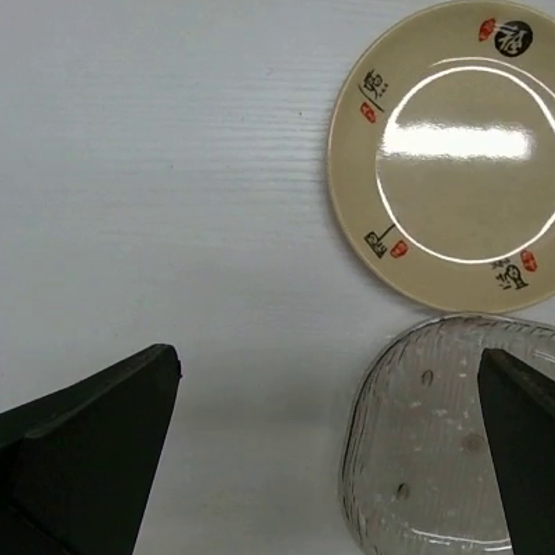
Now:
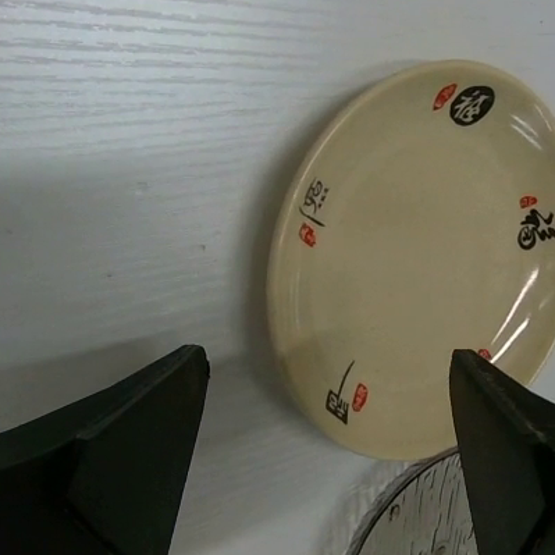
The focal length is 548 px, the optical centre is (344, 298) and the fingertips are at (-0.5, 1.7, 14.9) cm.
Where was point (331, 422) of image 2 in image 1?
[367, 251]
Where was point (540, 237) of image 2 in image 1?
out of view
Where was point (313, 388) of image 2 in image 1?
[356, 223]
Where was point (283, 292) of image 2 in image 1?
[341, 148]
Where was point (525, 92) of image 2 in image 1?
out of view
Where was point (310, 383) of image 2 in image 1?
[354, 218]
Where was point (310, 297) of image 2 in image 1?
[365, 160]
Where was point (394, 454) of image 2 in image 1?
[427, 300]
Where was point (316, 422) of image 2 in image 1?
[353, 244]
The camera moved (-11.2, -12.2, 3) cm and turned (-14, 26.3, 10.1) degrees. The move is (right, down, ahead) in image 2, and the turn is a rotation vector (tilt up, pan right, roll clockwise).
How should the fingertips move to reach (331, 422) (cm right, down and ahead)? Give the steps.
Match in image 1: (367, 251)
Lens distortion: small
With the camera's turn undone = (367, 251) rotated by (14, -26.3, -10.1) degrees = (71, 117)
Disparity in y = 117 − 422 = -305 px
Pixels from centre = 117 − 298 = -181 px
Depth = (focal length × move down − pixels from centre × move ahead) ÷ disparity = (548 × (-12.2) − (-181) × 3) ÷ (-305) = (-6685.6 − (-543)) ÷ (-305) = -6142.6 ÷ (-305) = 20.1 cm
Right of the camera = (x − centre x) × depth ÷ focal length = (331 − 344) × 20.1 ÷ 548 = -0.5 cm
Down from the camera = (y − centre y) × depth ÷ focal length = (422 − 298) × 20.1 ÷ 548 = 4.5 cm
Offset = (right, down, depth) − fingertips = (-0.5, 4.5, 20.1) − (-0.5, 1.7, 14.9) = (0.0, 2.8, 5.2) cm
Would the fingertips close on that exact spot? no
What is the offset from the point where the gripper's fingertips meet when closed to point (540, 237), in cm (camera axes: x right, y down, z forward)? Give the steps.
Match in image 1: out of view, so can't triangulate
Estimated depth ≈ 24.5 cm
Right of the camera = (x − centre x) × depth ÷ focal length = (540 − 344) × 24.5 ÷ 548 = 8.8 cm
Down from the camera = (y − centre y) × depth ÷ focal length = (237 − 298) × 24.5 ÷ 548 = -2.7 cm
Offset = (right, down, depth) − fingertips = (8.8, -2.7, 24.5) − (-0.5, 1.7, 14.9) = (9.3, -4.4, 9.6) cm
Would the fingertips close on that exact spot? no
